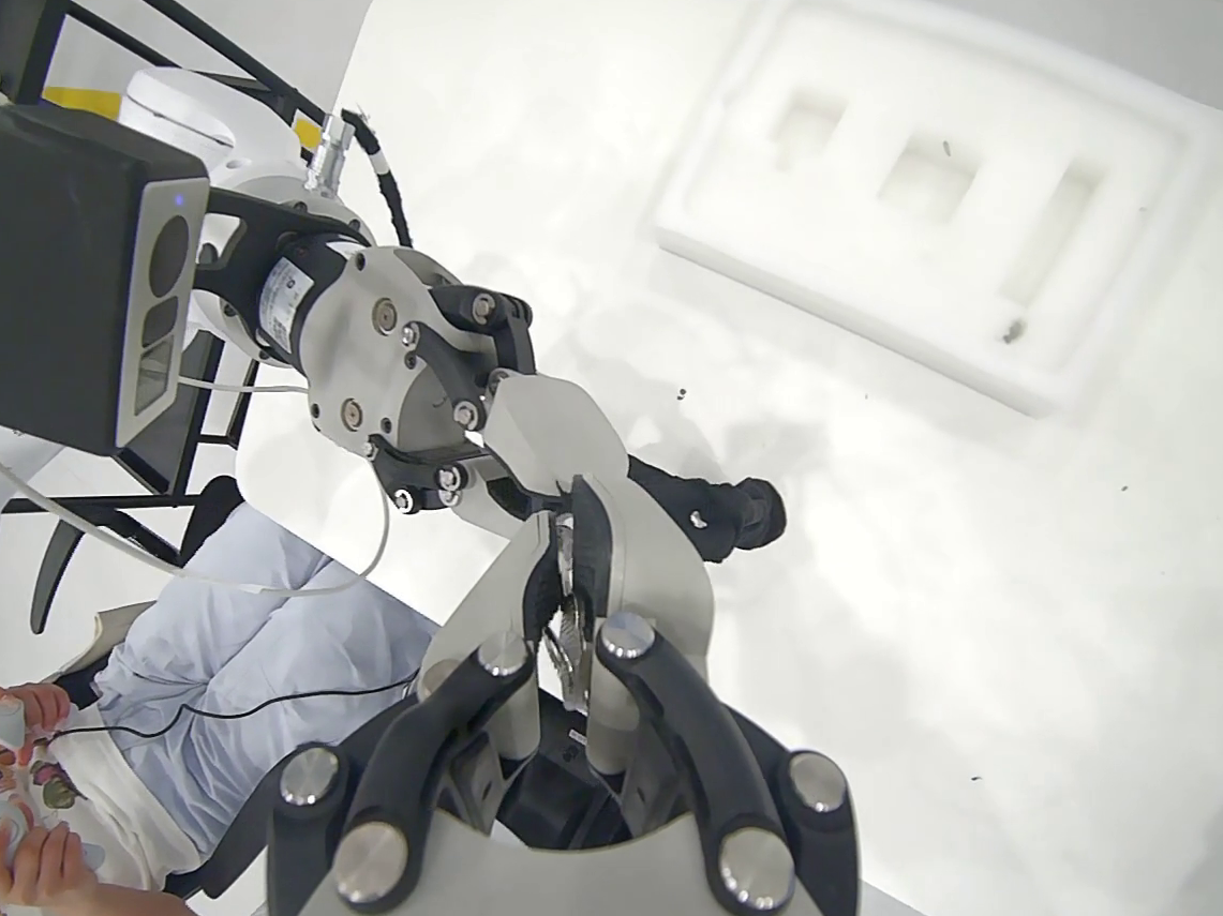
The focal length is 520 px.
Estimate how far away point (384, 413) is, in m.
0.179
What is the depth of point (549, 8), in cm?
43.5
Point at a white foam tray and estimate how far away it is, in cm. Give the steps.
Location: (930, 201)
Endpoints: (867, 336), (1007, 28)
Apparent size = √((1007 - 867)² + (336 - 28)²) = 338 px
Physical size ≈ 21.0 cm
Distance from the camera = focal length · physical size / apparent size = 520 · 21.0 / 338 = 32.3 cm
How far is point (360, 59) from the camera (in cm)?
51.1
